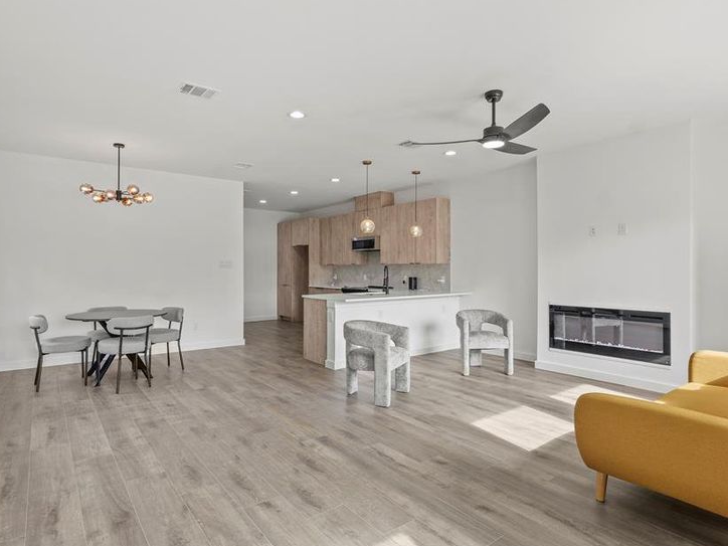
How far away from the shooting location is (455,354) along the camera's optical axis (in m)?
6.78

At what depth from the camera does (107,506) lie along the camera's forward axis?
8.19ft

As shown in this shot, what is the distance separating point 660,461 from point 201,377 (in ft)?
15.7

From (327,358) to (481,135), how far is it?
3.51 m

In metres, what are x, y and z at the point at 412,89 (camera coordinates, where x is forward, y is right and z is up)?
(3.68, 0.42, 1.59)

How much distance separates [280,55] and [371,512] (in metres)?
3.08

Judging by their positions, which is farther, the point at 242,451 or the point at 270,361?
the point at 270,361

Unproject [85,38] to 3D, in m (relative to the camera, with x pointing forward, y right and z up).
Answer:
(2.85, -1.88, 1.58)

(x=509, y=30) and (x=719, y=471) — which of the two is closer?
(x=719, y=471)

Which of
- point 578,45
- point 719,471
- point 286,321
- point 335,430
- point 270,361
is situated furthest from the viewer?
point 286,321

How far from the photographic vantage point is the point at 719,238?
14.9 ft

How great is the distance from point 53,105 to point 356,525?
4.49 m

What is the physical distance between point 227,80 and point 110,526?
3197mm

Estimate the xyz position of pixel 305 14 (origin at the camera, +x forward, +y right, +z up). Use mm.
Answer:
(2586, -360, 1580)

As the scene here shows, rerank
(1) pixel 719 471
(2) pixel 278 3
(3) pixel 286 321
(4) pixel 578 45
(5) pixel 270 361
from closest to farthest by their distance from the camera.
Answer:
(1) pixel 719 471
(2) pixel 278 3
(4) pixel 578 45
(5) pixel 270 361
(3) pixel 286 321

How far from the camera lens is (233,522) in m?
2.34

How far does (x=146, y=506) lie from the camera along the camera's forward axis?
8.18 feet

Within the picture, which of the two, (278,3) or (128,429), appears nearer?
(278,3)

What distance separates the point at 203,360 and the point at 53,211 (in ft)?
9.75

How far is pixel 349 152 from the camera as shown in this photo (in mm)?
5661

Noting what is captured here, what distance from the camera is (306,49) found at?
3.00 m

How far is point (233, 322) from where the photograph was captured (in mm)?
7592

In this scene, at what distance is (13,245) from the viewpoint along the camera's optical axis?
5732 millimetres
